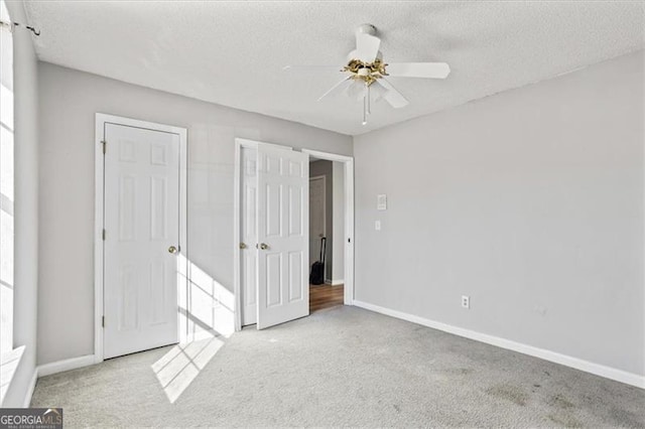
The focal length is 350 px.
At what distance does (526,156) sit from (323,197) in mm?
3953

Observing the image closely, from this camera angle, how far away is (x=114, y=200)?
298 centimetres

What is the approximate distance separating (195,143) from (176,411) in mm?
2356

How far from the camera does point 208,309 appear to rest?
3.52 metres

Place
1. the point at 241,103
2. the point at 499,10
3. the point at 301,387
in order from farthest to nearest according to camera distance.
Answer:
the point at 241,103
the point at 301,387
the point at 499,10

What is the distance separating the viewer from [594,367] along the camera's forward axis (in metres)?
2.70

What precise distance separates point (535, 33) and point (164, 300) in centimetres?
362

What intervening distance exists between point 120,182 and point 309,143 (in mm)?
2230

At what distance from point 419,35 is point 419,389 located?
242 cm

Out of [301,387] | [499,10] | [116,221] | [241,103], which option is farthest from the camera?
[241,103]

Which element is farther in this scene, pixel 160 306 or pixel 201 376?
pixel 160 306

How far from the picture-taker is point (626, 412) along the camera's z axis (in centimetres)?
217

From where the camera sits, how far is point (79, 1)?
1.98 m

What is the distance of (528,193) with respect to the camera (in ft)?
10.2

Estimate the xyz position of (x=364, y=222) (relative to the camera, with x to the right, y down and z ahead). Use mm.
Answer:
(572, 103, 4766)

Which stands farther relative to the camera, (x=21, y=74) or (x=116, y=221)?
(x=116, y=221)

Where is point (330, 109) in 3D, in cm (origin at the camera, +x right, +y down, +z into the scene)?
(8, -114, 377)

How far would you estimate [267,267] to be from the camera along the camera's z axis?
3.87m

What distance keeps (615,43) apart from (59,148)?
417 centimetres

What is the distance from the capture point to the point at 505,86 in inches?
124

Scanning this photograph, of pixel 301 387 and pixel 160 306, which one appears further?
pixel 160 306

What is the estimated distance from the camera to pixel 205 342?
3367 mm

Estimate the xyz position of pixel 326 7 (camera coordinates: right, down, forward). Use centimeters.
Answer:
(2, -119, 201)
